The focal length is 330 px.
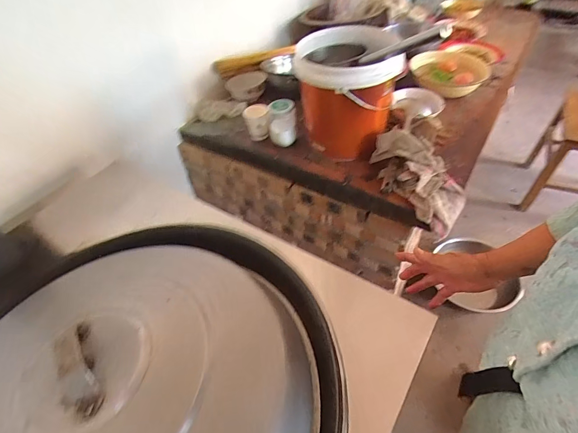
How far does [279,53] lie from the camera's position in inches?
46.63

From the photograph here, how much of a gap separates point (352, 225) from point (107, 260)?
0.61 meters

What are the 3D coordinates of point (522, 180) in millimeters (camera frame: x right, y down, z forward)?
(1126, -174, 1591)

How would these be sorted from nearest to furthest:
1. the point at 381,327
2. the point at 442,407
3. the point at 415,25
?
the point at 381,327
the point at 442,407
the point at 415,25

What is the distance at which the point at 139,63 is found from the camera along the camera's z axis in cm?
87.1

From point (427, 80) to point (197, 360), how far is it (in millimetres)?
1022

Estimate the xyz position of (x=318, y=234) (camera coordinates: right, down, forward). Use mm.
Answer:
(92, 56, 1037)

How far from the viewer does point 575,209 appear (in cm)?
41.1

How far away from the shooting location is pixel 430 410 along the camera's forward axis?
1015mm

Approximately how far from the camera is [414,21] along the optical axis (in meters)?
1.37

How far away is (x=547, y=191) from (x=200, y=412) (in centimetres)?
164.9

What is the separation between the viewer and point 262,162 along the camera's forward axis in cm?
98.2

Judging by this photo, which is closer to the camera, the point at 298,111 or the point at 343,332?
the point at 343,332

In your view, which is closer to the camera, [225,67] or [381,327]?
[381,327]

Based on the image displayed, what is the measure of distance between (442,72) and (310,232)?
2.268 ft

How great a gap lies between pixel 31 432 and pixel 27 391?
4.8 centimetres

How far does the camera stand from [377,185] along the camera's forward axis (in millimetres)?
832

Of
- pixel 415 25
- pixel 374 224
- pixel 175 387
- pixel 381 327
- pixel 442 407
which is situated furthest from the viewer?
pixel 415 25

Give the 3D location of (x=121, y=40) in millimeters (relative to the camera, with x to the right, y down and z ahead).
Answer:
(-393, -414, 775)

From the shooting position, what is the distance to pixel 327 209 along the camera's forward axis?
94.5 cm

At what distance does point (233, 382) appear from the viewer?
16.49 inches

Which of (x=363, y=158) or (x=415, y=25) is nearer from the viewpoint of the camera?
(x=363, y=158)

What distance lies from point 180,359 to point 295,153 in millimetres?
660
